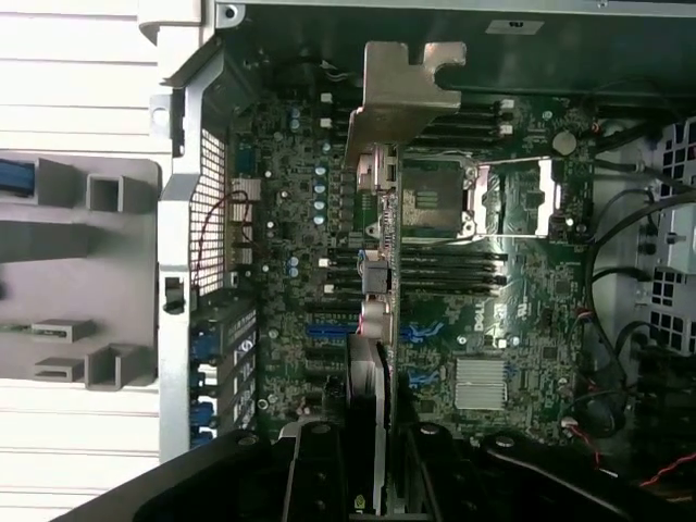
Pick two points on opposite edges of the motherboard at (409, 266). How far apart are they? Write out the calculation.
Actual size ≈ 29.2 cm
Edges: (238, 263), (581, 270)
Size in the image = √((581 − 238)² + (270 − 263)²) = 343 px
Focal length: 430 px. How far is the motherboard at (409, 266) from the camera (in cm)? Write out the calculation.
Depth = focal length × actual size ÷ size in the image = 430 × 29.2 ÷ 343 = 36.6 cm
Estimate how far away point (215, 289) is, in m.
0.32
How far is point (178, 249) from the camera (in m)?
0.22
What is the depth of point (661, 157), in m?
0.37
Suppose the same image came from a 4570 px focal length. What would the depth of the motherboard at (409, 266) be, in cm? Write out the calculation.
Depth = focal length × actual size ÷ size in the image = 4570 × 29.2 ÷ 343 = 389.0 cm
